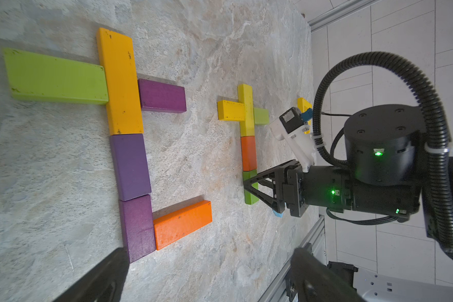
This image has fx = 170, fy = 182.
left/right distance from the fingertips to the foot block at (184,221)
Left 3.2 cm
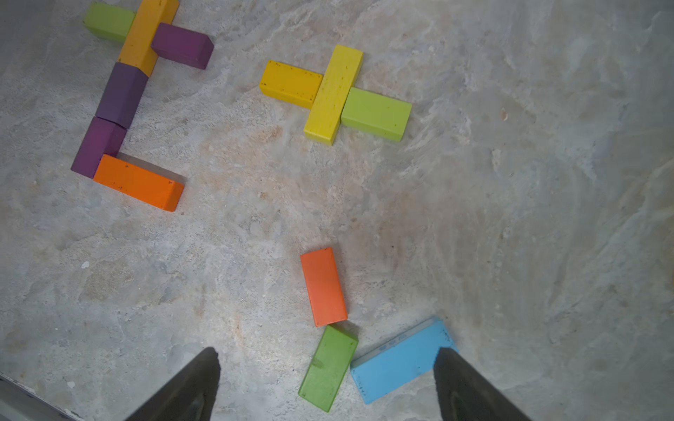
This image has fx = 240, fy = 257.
left/right distance from the fingertips to the golden-yellow block at (342,71)
Right 1.3 cm
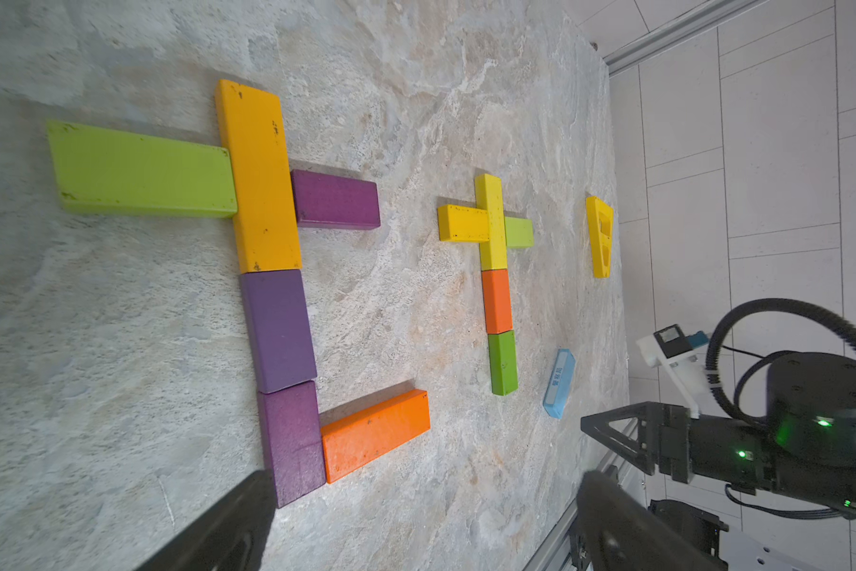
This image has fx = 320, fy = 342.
left/right distance from the fingertips to the foot block at (271,290)
Left 8.3 cm
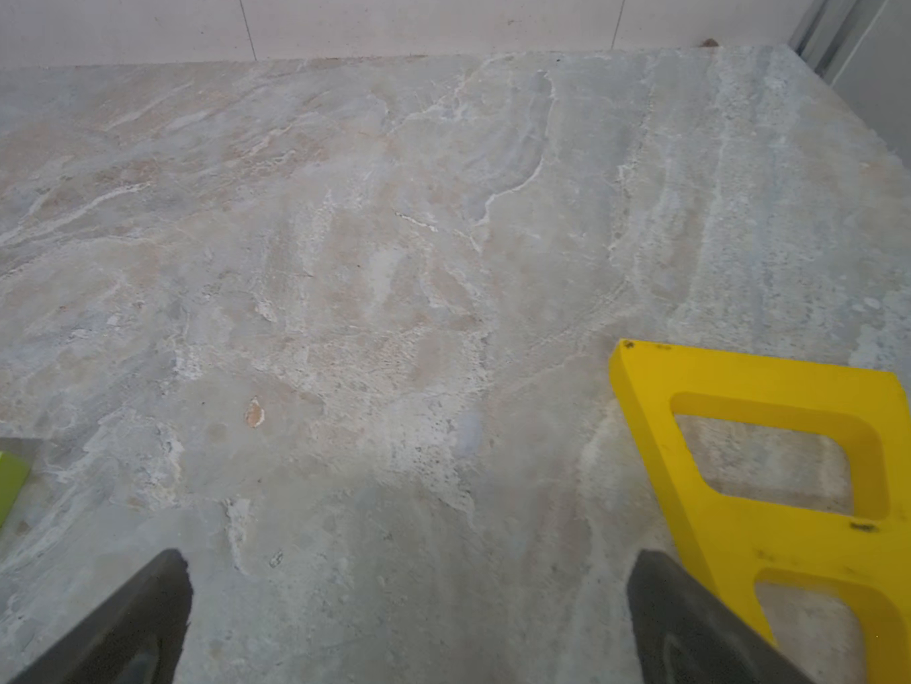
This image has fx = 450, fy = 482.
left/right distance from the fingertips to the yellow block at (866,555)
Right 14.0 cm
